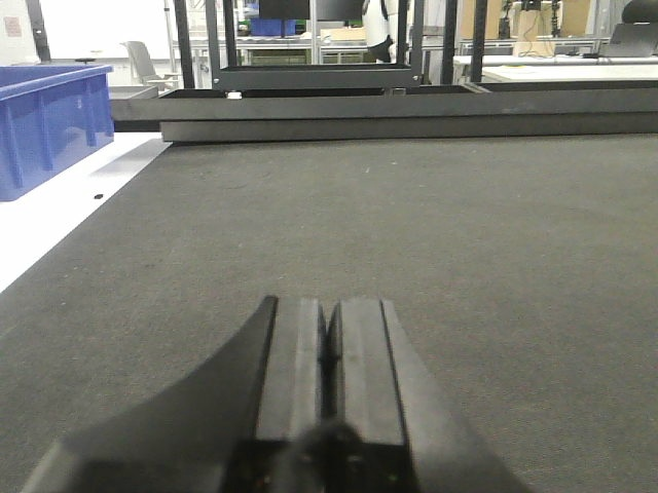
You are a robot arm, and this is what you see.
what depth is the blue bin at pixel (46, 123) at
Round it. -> 33 in
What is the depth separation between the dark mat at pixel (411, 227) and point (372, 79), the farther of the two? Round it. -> 44 in
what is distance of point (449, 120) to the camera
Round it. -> 38 in
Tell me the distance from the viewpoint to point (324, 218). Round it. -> 24 in
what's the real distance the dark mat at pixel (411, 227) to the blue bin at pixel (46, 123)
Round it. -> 25 in
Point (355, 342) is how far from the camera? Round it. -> 4 in
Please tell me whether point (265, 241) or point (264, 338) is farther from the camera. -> Point (265, 241)
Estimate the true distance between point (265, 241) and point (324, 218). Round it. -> 4 in
